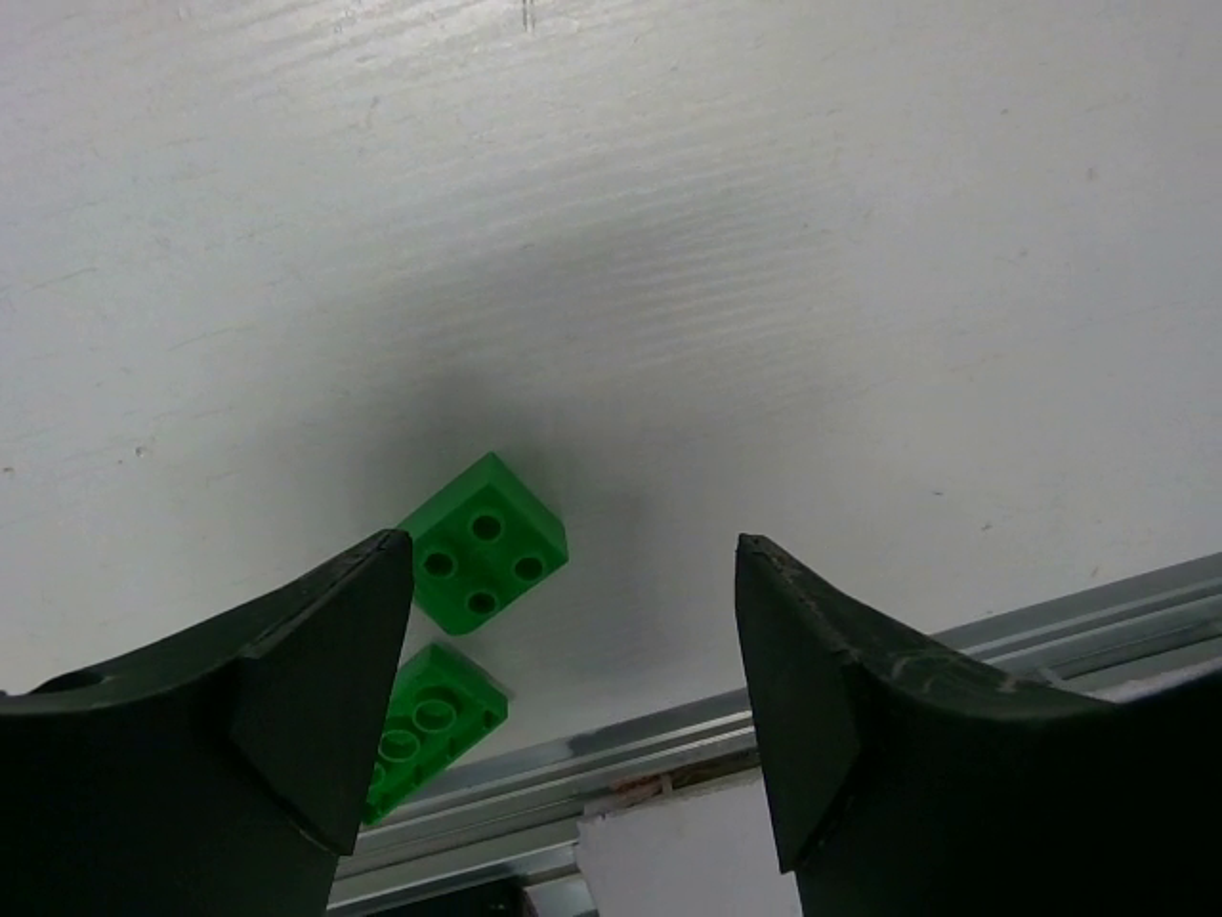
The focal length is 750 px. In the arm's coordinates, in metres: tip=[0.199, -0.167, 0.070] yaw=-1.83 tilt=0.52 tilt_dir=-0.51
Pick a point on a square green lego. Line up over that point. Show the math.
Square green lego: at (485, 539)
Going straight down, the gripper lands at: (548, 446)
Gap right in the picture: about -0.017 m
Gap up in the picture: about -0.017 m
Picture right, in the arm's axes = (cos(yaw), sin(yaw)) = (cos(-1.83), sin(-1.83)) = (-0.256, -0.967)
Picture up, in the arm's axes = (-sin(yaw), cos(yaw)) = (0.967, -0.256)
Move = gap right * picture right + gap up * picture up = -0.017 * (-0.256, -0.967) + (-0.017) * (0.967, -0.256) = (-0.012, 0.021) m
New position = tip + move = (0.199, -0.167) + (-0.012, 0.021) = (0.187, -0.146) m
Length of the move = sqrt((-0.012)^2 + 0.021^2) = 0.024 m
Lined up to begin with (within 0.02 m)? 0.024 >= 0.02, so no
